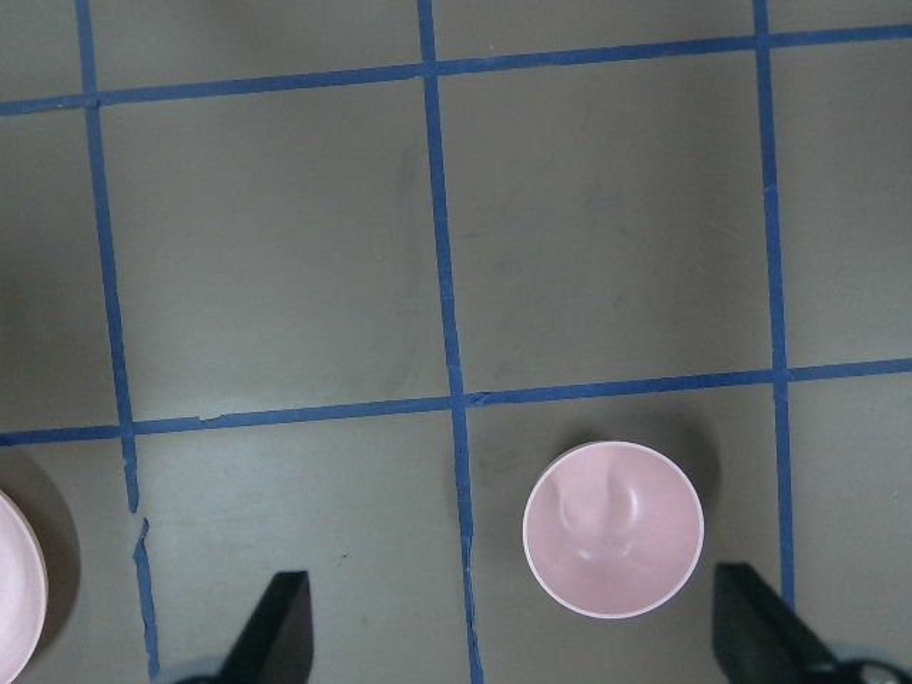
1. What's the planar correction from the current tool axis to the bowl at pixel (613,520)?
Right: 9.8 cm and down: 10.5 cm.
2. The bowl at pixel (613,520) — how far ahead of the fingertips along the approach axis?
Approx. 31.6 cm.
